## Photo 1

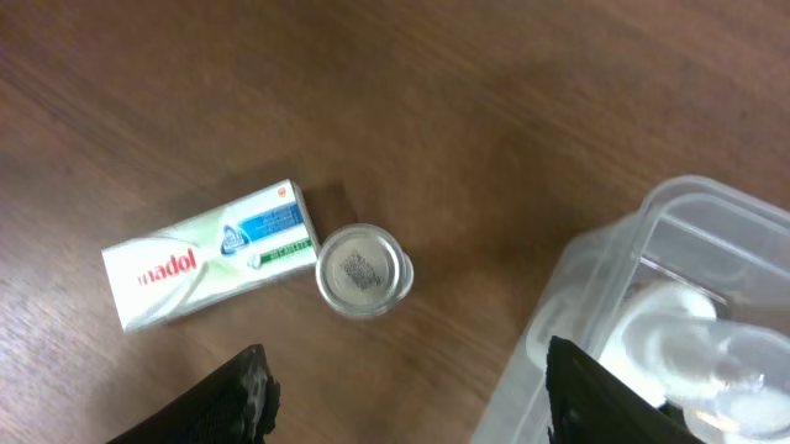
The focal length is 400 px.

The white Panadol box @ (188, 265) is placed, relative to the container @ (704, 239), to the left in this shot.
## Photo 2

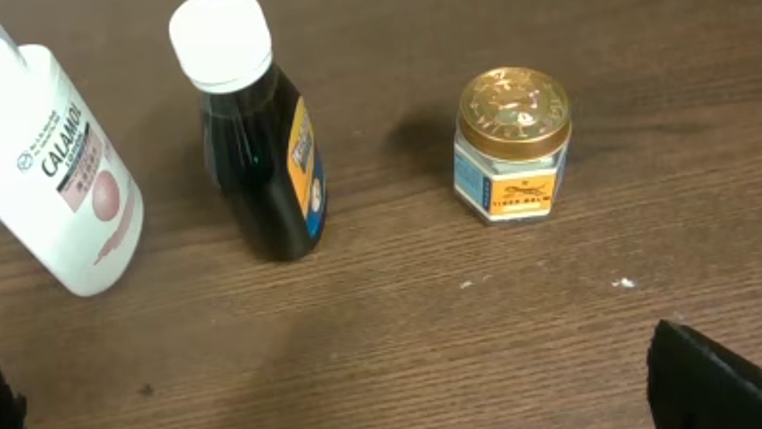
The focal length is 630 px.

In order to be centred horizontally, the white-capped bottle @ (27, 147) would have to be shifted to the right.
